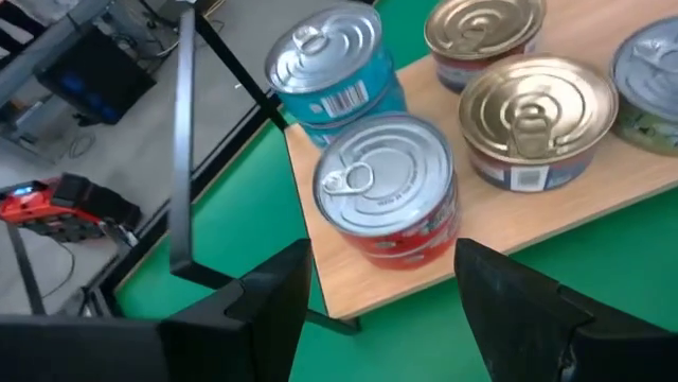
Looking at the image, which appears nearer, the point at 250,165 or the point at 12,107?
the point at 250,165

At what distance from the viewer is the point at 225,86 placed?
1975 mm

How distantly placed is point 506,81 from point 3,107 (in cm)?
318.5

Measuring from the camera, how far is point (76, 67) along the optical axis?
2105 mm

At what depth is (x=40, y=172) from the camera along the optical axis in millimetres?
2410

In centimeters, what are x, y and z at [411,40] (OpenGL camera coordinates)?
(8.2, 18.1, -40.4)

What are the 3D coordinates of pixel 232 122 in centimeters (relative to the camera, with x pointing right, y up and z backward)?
(-57.3, 37.4, -178.8)

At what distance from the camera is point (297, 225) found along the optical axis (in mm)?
339

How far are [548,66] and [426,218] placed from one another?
0.133m

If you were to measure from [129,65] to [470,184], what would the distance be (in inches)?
106.01

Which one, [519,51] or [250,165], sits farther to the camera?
[250,165]

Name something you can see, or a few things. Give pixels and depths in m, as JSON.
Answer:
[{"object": "red-sided tin", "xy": [389, 191], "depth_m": 0.197}]

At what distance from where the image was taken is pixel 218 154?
1.337ft

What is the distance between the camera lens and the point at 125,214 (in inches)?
65.77

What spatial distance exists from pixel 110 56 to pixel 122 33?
17.53 inches

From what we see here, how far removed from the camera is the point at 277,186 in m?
0.373

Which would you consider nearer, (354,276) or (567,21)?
(354,276)

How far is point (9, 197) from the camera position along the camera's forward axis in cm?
155.5
